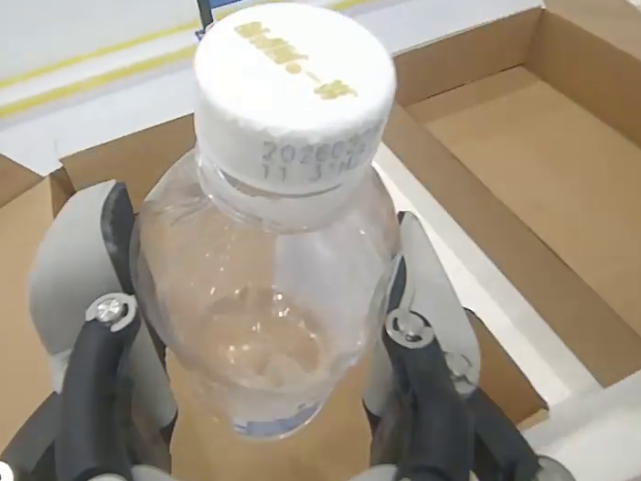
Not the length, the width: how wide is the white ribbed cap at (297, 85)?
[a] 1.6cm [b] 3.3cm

b

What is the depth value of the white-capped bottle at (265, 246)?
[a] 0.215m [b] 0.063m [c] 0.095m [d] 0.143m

c

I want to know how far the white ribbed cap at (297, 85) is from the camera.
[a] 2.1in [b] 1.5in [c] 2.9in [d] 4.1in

c

